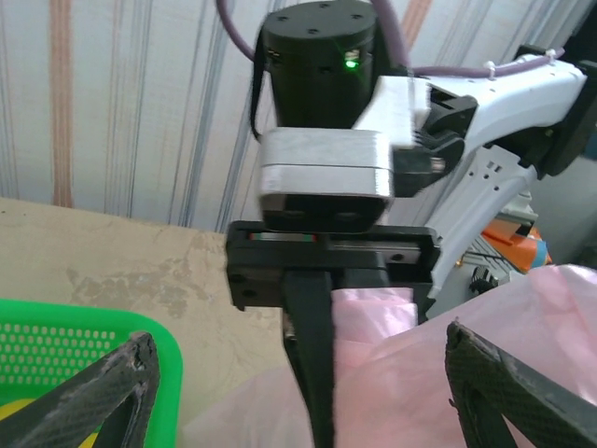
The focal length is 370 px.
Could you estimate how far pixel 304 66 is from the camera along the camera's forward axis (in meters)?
0.181

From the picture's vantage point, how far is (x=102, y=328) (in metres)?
0.347

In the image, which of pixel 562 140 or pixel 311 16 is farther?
pixel 562 140

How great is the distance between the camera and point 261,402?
42.5cm

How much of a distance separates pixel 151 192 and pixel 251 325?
0.337 m

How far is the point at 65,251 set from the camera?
20.99 inches

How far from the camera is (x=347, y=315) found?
145mm

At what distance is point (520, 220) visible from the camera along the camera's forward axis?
4.242ft

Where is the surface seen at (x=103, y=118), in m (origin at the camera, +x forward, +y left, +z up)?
(0.606, 0.322, 0.174)

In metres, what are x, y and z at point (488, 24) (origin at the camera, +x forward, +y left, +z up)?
(0.626, -0.337, 0.343)

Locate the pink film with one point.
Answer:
[438,374]

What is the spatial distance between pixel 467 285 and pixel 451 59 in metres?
0.474

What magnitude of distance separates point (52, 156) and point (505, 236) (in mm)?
2250

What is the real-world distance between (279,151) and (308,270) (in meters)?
0.063

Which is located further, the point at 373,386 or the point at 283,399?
the point at 283,399

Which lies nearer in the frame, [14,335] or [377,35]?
[377,35]

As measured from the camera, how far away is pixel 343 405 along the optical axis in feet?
0.435

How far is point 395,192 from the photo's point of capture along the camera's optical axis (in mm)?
125
